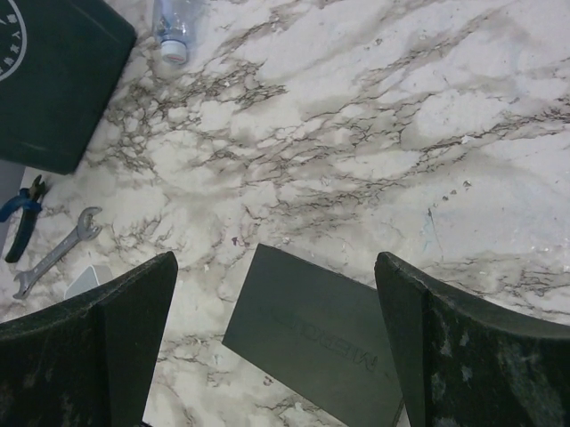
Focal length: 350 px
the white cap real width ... 3.1 cm.
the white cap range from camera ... 44.6 cm.
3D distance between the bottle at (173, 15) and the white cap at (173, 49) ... 6.5 cm.
